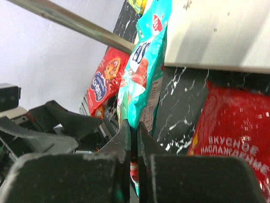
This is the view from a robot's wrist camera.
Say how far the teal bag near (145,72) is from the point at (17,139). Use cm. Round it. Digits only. 22
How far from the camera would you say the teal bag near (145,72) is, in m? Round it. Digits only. 0.12
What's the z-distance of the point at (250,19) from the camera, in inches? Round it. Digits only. 7
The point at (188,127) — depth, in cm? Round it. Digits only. 28
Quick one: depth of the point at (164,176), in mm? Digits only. 37
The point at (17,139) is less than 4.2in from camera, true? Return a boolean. false
